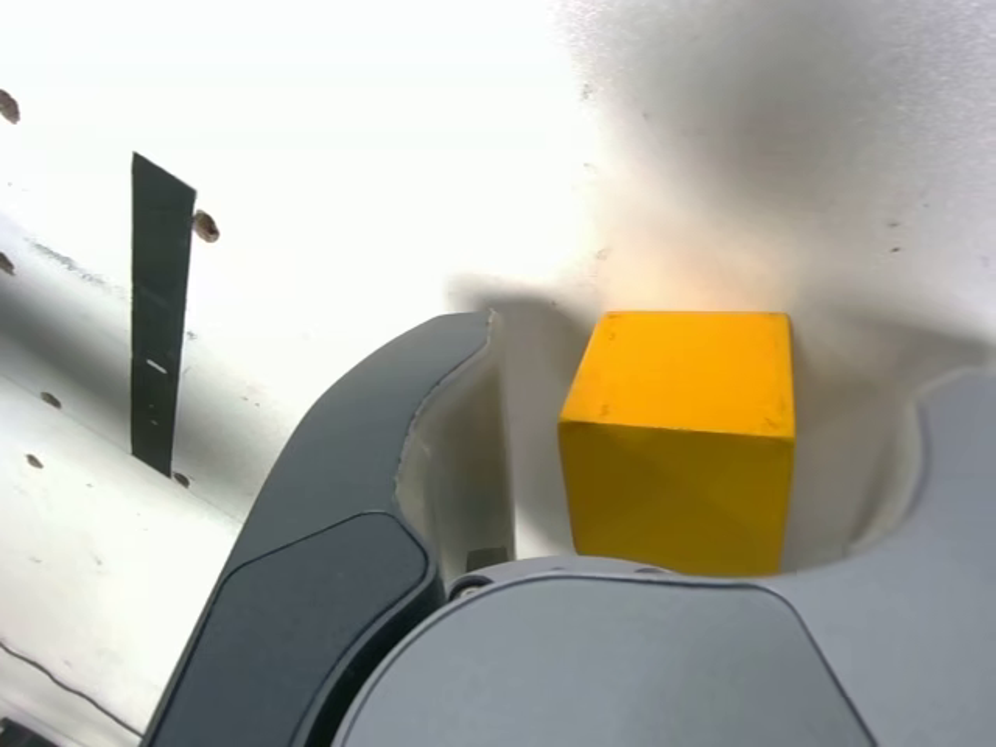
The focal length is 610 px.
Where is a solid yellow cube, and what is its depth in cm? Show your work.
Location: (676, 427)
Edge pixels: (560, 441), (792, 445)
Size in pixels = √((792 - 560)² + (445 - 441)²) = 232 px
True size ≈ 3.9 cm
Distance from the camera = focal length · true size / size in pixels = 610 · 3.9 / 232 = 10.3 cm
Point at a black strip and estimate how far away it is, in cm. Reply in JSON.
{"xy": [161, 198], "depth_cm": 16.7}
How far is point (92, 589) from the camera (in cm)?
38.5
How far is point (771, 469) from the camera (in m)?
0.10
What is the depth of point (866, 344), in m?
0.12
